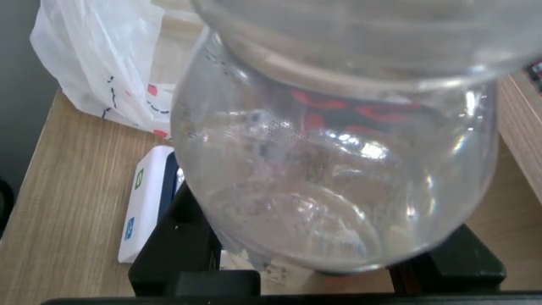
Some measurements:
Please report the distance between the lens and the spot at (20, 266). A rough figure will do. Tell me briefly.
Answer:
Looks like 0.20 metres.
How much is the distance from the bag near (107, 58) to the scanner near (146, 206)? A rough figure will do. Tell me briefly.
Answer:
Looks like 0.12 metres.
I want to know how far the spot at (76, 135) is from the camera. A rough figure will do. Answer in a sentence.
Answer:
The camera is 0.27 metres from the spot at (76, 135).
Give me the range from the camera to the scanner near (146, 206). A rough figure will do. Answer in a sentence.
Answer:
The camera is 0.23 metres from the scanner near (146, 206).
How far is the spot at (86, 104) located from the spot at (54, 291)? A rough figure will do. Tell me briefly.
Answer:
roughly 0.17 metres
